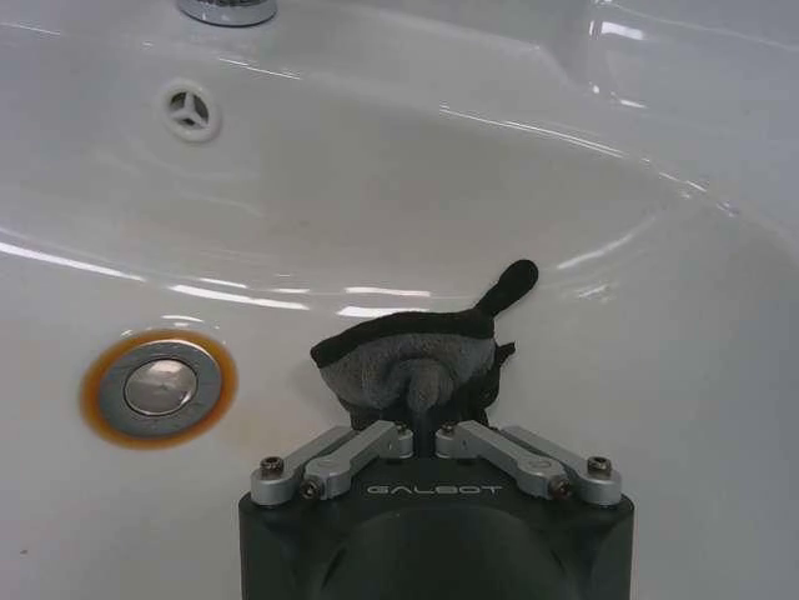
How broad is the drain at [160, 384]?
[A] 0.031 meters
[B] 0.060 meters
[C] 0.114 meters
[B]
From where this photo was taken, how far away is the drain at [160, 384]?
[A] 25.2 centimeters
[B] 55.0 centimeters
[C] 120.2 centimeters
[A]
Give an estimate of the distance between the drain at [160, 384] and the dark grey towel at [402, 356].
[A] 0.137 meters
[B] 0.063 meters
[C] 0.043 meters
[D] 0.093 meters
[A]
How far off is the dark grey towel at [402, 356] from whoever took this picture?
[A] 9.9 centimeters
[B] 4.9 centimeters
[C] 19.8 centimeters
[C]
